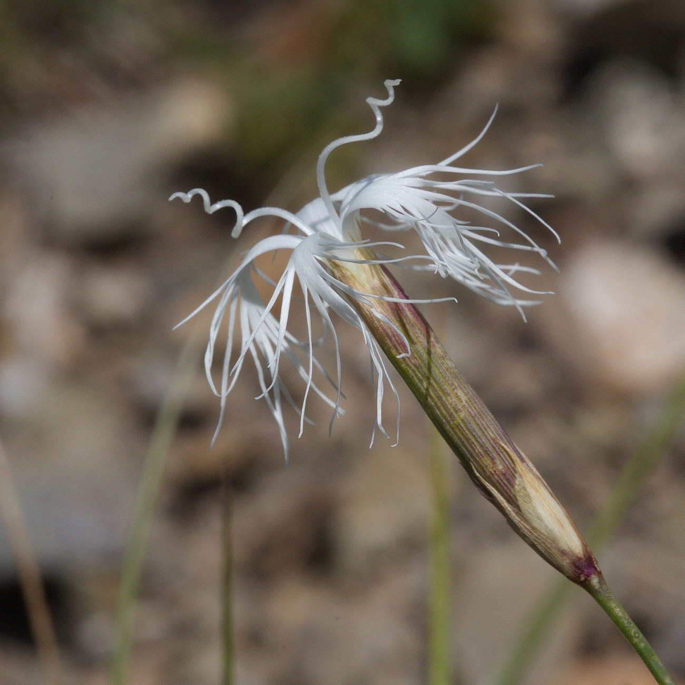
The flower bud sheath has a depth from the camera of 66 mm.
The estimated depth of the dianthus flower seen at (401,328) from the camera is 66 mm.
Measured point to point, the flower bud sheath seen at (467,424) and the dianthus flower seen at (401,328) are 7 mm apart.
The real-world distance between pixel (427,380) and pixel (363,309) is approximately 6 mm.
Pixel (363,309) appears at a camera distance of 66 mm.
